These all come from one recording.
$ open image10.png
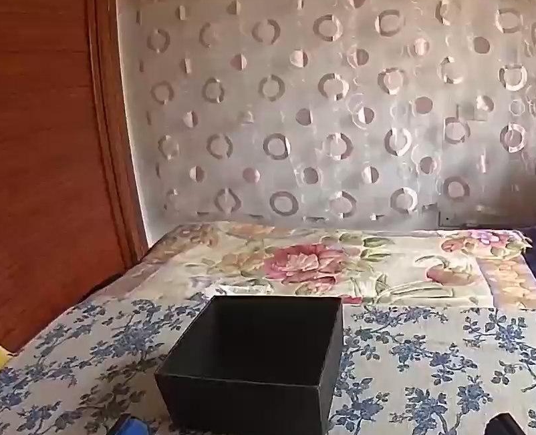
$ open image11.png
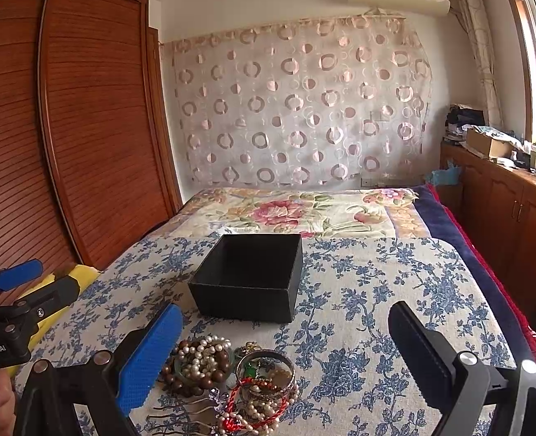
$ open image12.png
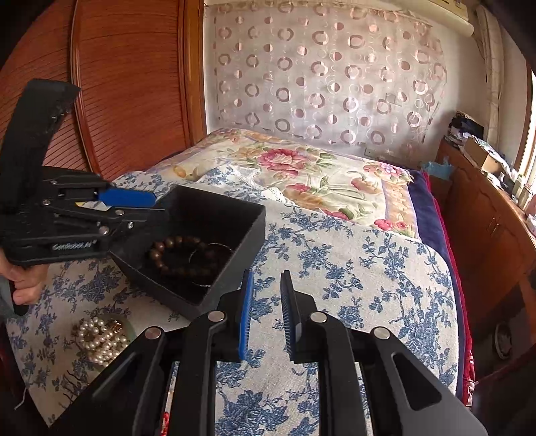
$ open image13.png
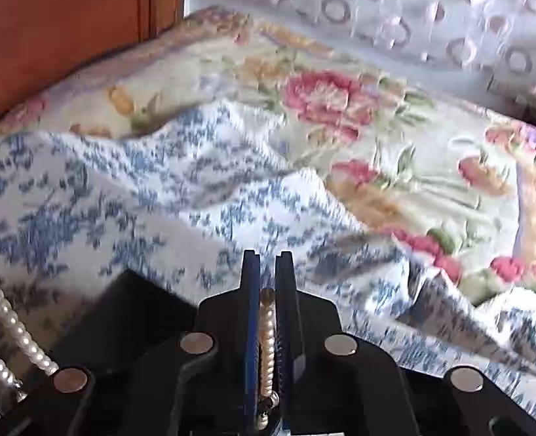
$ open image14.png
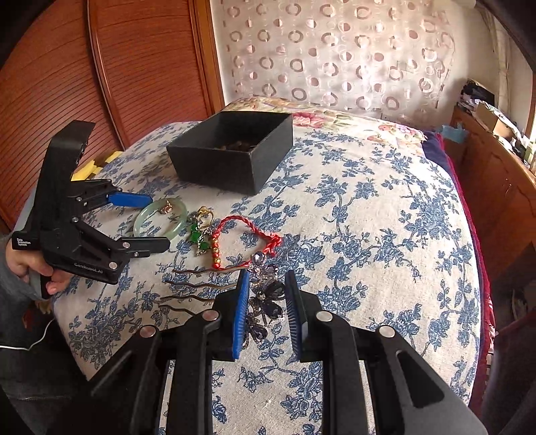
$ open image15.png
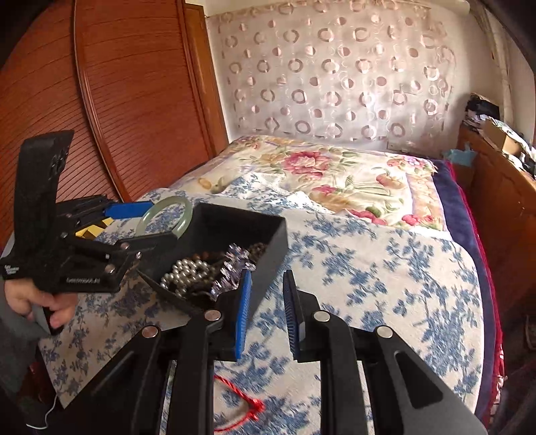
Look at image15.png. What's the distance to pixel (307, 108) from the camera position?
Roughly 6 feet.

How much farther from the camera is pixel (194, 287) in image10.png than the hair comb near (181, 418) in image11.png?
3 feet.

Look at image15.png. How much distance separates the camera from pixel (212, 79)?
Roughly 6 feet.

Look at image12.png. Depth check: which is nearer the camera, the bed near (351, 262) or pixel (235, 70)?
The bed near (351, 262).

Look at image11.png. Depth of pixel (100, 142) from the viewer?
Roughly 3 feet.

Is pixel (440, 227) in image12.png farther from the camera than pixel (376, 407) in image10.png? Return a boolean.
True

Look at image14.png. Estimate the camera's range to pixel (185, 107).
Roughly 4 feet.

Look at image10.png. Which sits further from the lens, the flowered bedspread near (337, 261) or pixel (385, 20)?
Pixel (385, 20).

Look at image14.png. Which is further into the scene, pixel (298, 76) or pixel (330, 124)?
Pixel (298, 76).

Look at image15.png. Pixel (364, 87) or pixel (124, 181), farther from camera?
Pixel (364, 87).

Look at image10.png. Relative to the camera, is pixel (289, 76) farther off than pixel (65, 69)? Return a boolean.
True

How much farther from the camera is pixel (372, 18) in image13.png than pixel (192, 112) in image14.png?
2 feet.

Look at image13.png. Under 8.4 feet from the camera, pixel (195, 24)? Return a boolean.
True

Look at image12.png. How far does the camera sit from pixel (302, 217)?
Roughly 1 foot.

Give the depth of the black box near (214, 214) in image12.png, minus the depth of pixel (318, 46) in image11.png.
-5 feet.

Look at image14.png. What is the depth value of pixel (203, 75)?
Roughly 4 feet.

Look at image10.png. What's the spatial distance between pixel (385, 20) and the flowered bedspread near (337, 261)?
Roughly 5 feet.

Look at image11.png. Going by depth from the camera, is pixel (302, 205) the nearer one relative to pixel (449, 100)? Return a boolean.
True

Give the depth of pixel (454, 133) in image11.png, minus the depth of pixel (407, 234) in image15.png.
4 feet.

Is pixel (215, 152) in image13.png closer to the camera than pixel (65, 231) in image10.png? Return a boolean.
True

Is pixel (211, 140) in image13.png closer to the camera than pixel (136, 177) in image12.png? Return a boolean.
False

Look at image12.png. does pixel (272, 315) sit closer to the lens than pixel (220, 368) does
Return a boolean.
False

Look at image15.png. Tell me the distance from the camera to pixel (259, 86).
Roughly 6 feet.

